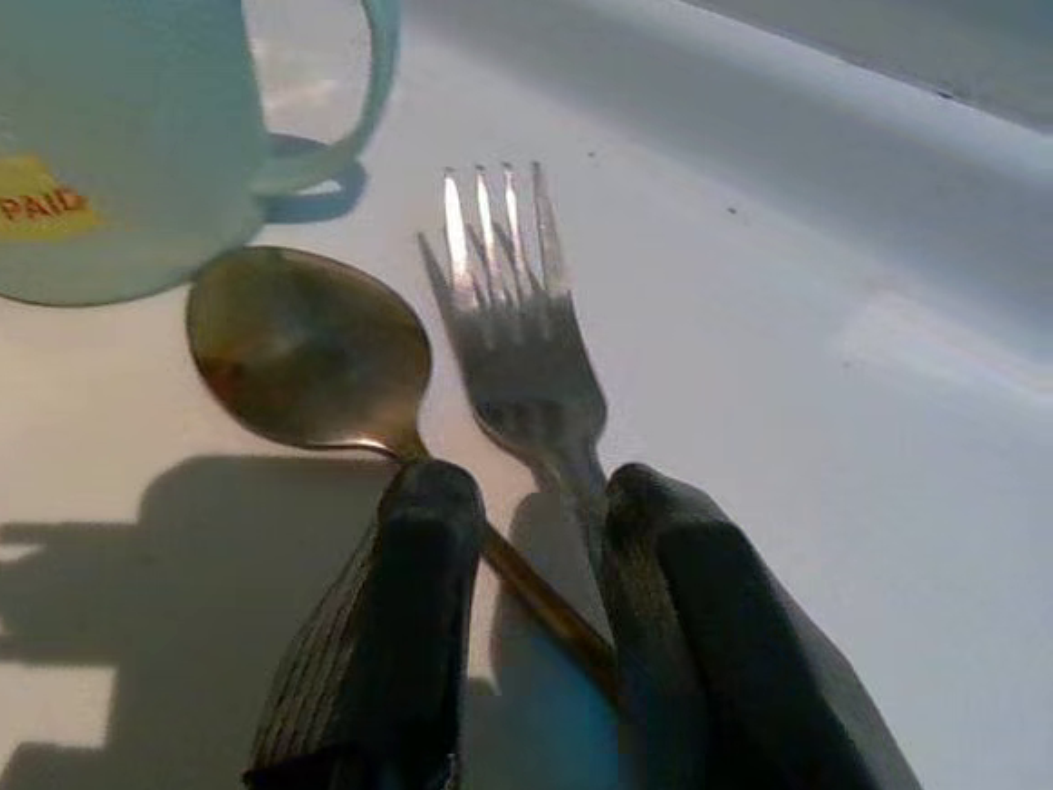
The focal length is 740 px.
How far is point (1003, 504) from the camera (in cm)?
14.3
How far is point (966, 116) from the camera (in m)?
0.149
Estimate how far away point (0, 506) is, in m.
0.134
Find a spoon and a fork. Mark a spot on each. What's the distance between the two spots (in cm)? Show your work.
Spoon: at (314, 354), depth ≈ 14.7 cm
Fork: at (531, 385), depth ≈ 14.8 cm
Difference across the image ≈ 4.4 cm
Depth difference = 14.8 - 14.7 = 0.1 cm
Straight-line distance = sqrt(difference across the image^2 + depth difference^2) = sqrt(4.4^2 + 0.1^2) = 4.4 cm
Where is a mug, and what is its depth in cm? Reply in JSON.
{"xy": [84, 154], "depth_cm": 12.9}
